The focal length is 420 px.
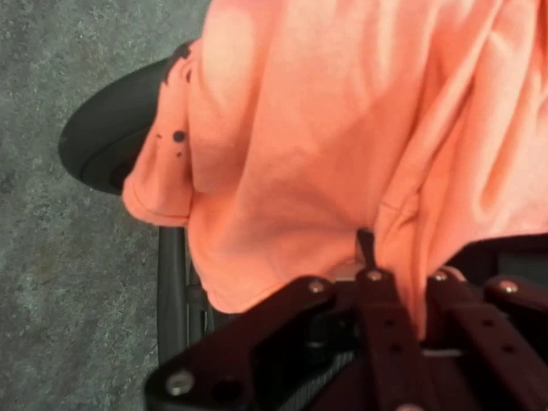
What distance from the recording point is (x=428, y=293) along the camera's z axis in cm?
11.7

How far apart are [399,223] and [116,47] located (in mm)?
1102

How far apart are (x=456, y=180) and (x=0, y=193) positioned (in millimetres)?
1310

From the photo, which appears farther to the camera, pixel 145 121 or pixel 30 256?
pixel 30 256

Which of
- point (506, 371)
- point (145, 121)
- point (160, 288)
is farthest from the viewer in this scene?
point (160, 288)

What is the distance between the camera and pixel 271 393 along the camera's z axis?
103 millimetres

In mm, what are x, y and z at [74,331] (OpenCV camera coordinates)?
(-581, 369, 1266)

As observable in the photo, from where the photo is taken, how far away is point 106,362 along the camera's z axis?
4.218 ft

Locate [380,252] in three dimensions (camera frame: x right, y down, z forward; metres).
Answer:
(0.036, 0.016, 0.139)

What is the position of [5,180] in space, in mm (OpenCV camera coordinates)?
(-711, -66, 1164)

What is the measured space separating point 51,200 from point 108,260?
21.9cm

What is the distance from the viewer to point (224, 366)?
91 mm

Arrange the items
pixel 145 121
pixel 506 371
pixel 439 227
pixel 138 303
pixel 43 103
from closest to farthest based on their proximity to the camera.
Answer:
1. pixel 506 371
2. pixel 439 227
3. pixel 145 121
4. pixel 43 103
5. pixel 138 303

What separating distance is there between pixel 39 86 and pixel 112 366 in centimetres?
81.4

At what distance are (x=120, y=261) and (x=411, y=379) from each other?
123.3cm

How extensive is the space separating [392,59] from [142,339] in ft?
4.225

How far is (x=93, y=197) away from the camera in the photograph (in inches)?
46.09

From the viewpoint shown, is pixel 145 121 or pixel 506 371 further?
pixel 145 121

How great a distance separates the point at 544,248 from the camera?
0.269m

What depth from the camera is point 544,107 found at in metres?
0.130

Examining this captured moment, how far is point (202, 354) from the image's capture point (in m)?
0.094

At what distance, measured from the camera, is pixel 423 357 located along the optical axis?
0.279ft

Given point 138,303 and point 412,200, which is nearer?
point 412,200
